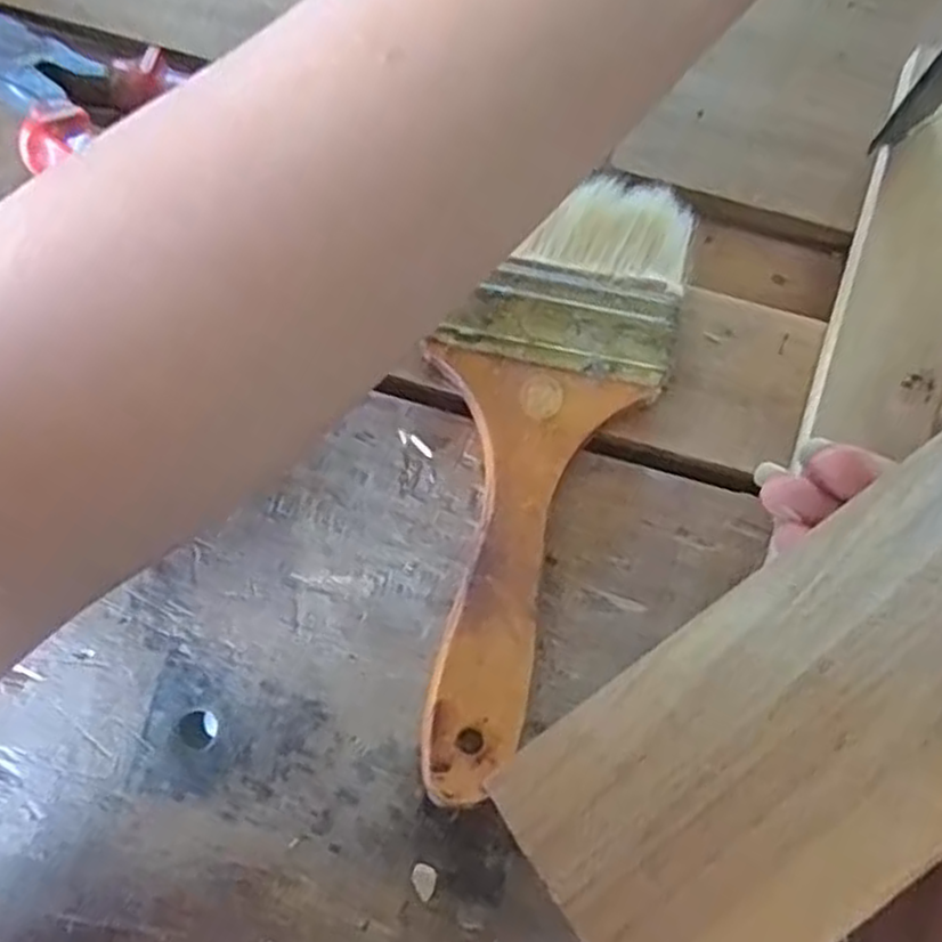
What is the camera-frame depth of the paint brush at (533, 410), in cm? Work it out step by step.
Opposite edges: (668, 187), (424, 788)
True size across the view: about 19.0 cm
Size in pixels = sqrt((668 - 424)^2 + (788 - 187)^2) = 649 px
Focal length: about 870 px
Distance from the camera = focal length * true size / size in pixels = 870 * 19.0 / 649 = 25.5 cm
